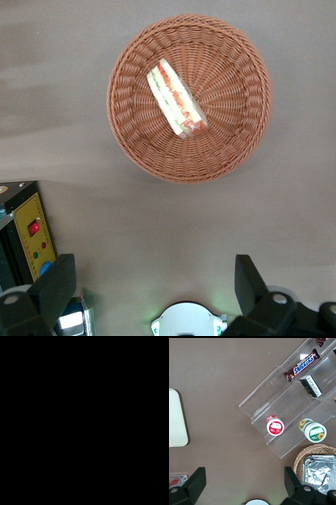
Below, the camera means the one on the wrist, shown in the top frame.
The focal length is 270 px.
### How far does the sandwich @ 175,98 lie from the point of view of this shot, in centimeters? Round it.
about 44 centimetres

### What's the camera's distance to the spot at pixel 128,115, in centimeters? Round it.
about 53 centimetres

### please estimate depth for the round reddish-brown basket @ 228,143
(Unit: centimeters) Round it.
about 54 centimetres

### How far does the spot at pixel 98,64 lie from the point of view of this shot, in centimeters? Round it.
about 52 centimetres

